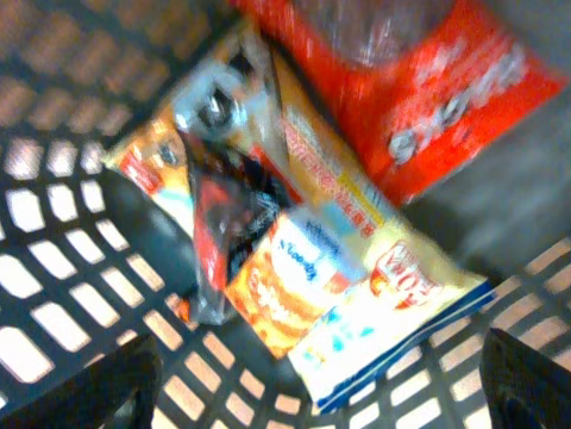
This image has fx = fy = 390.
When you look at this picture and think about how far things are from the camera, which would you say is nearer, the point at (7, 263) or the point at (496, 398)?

the point at (496, 398)

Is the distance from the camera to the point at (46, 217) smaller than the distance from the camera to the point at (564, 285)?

no

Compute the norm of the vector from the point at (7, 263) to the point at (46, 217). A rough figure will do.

about 36 millimeters

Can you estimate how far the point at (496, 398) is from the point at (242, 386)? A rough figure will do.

about 198 millimeters

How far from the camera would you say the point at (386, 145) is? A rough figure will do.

about 214 millimeters

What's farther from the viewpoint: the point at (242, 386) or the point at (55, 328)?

the point at (242, 386)

